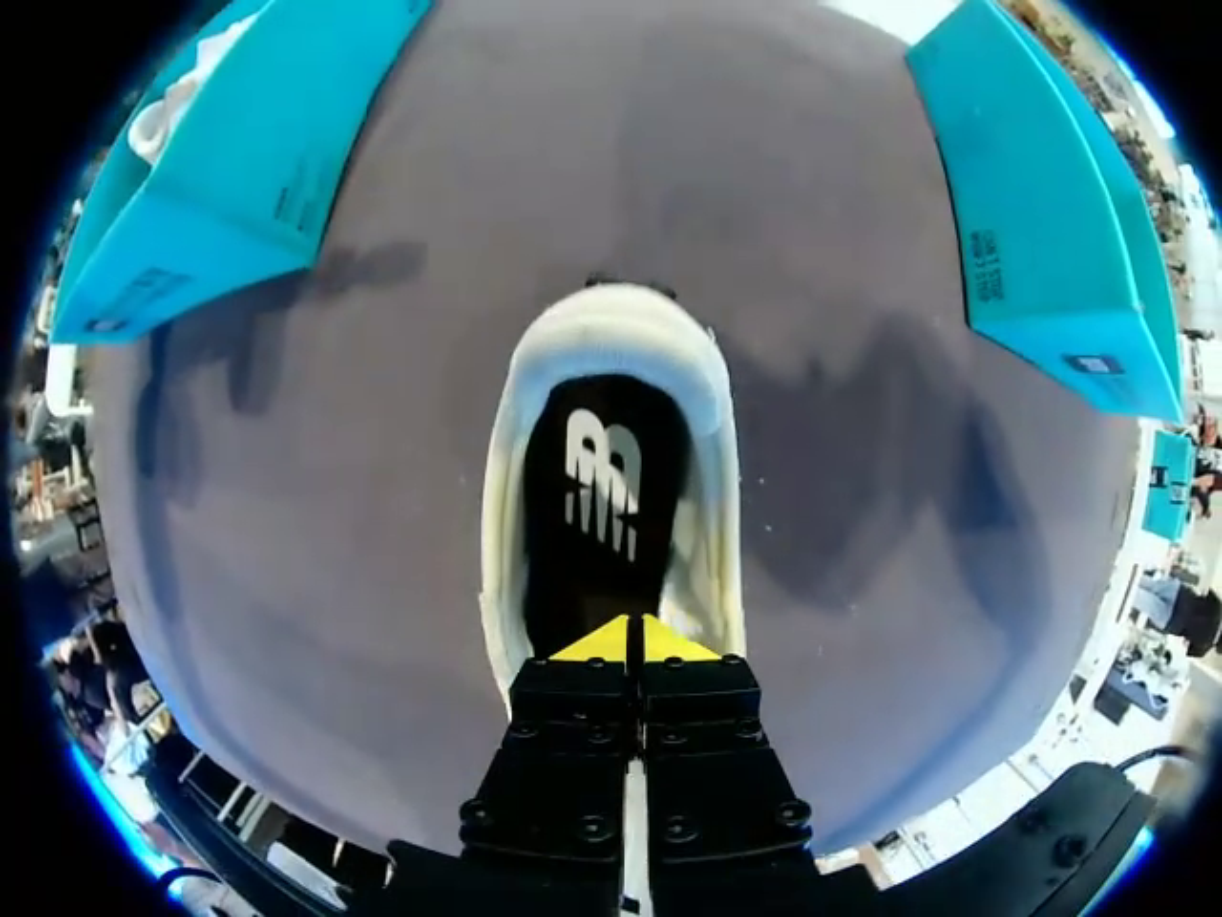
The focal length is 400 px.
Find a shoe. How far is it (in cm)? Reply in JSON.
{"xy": [608, 520], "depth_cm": 15.2}
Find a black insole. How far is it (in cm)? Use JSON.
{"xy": [608, 447], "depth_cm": 14.7}
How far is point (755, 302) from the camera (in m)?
0.182
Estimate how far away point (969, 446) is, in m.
0.208
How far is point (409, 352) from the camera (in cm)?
17.1
